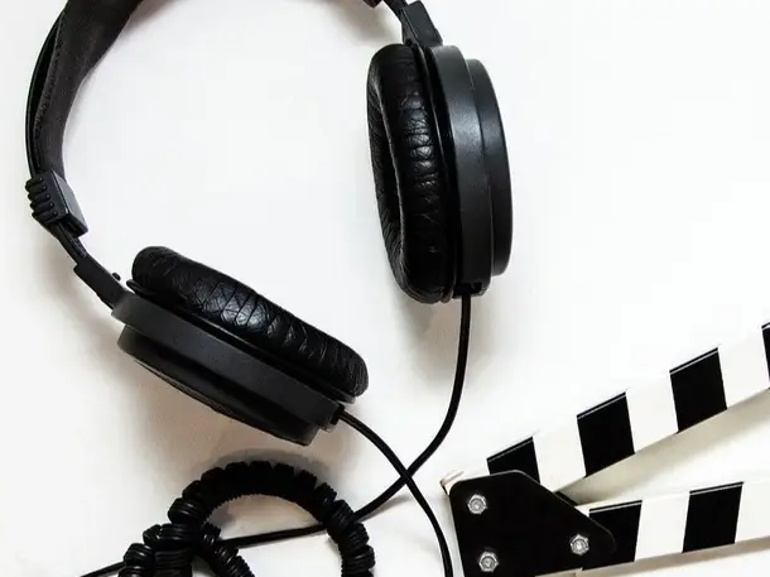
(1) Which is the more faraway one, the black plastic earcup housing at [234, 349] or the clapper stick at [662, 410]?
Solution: the clapper stick
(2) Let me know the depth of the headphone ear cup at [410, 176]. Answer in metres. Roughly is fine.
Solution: 0.44 metres
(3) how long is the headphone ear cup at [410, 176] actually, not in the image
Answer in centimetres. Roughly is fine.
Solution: 9 centimetres
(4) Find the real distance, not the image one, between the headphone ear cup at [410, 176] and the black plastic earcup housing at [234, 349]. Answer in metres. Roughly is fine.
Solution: 0.08 metres
